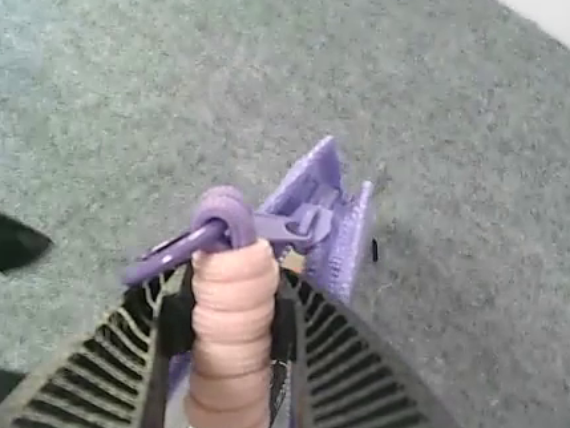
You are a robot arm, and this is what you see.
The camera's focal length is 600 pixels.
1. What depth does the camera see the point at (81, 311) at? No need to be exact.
~36 centimetres
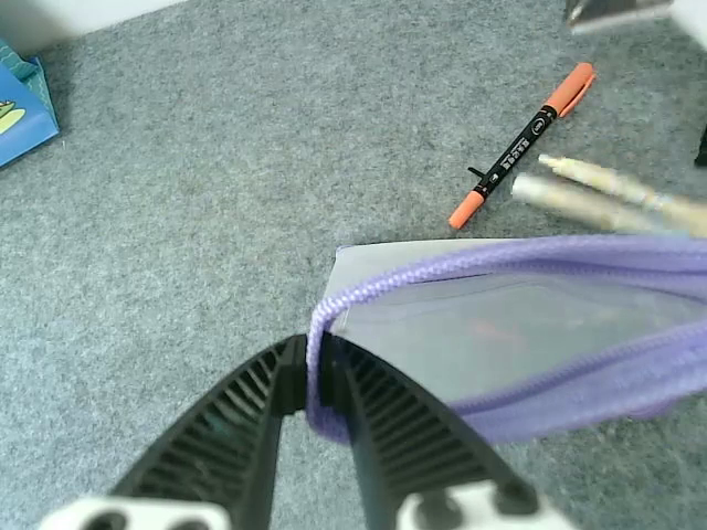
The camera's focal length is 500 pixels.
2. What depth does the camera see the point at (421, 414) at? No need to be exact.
~10 centimetres
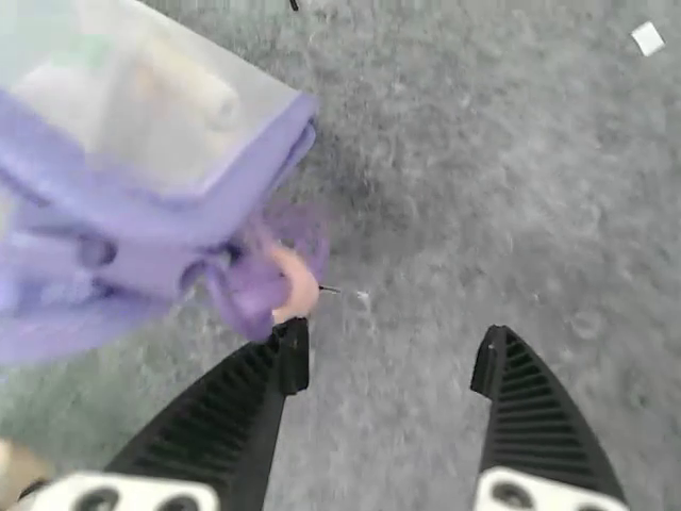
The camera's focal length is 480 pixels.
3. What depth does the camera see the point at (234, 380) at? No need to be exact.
~11 centimetres
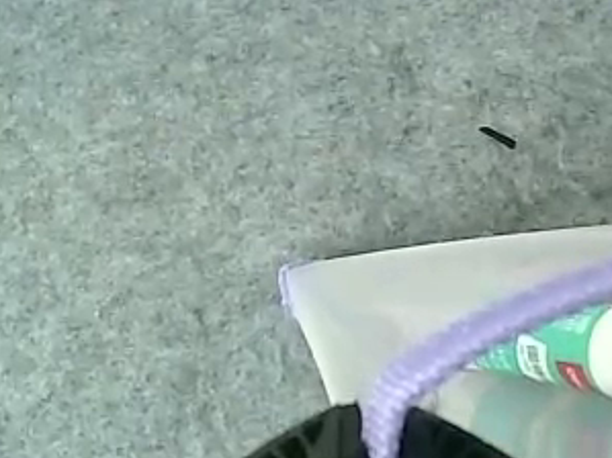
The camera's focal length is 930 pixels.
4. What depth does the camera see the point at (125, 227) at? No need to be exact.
~33 centimetres
